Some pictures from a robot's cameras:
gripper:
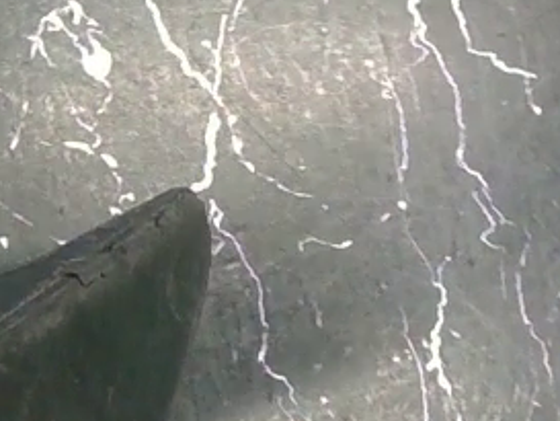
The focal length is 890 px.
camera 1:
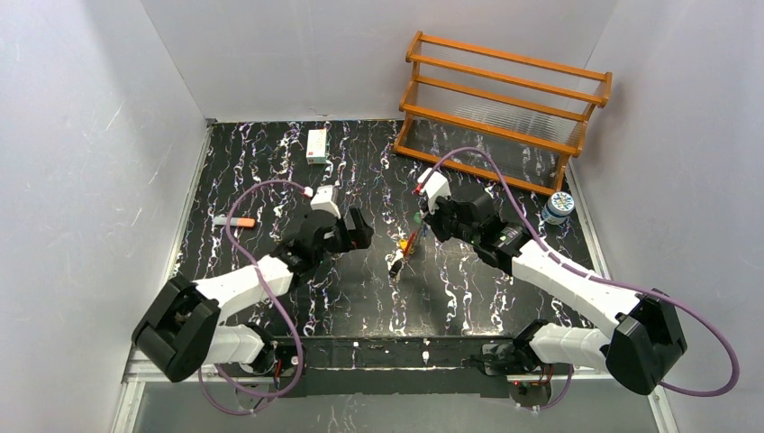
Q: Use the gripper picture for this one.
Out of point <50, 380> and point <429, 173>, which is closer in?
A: It's point <50, 380>.
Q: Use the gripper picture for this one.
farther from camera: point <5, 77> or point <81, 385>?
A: The more distant is point <5, 77>.
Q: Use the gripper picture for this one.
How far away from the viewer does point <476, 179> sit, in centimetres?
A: That's 23.2 centimetres.
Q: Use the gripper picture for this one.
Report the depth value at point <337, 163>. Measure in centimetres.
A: It's roughly 22.4 centimetres from the lens.
